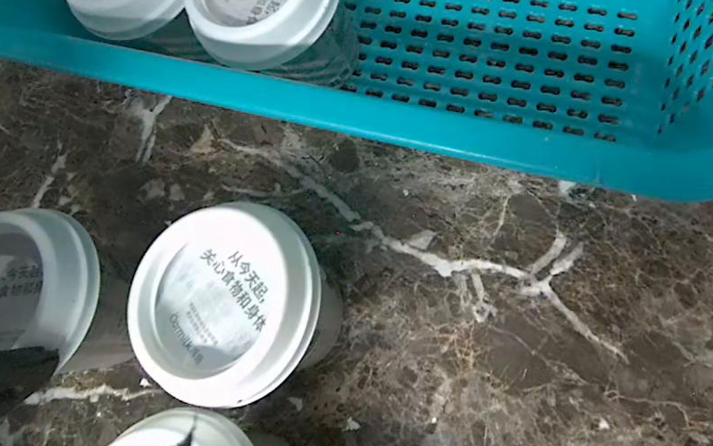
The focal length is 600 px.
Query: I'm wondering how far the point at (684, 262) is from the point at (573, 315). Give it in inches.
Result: 2.1
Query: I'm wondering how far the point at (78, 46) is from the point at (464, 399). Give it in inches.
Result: 8.3
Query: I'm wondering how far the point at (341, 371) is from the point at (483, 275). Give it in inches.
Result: 3.1
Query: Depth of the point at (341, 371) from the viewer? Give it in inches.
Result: 11.7
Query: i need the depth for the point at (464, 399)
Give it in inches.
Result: 10.9
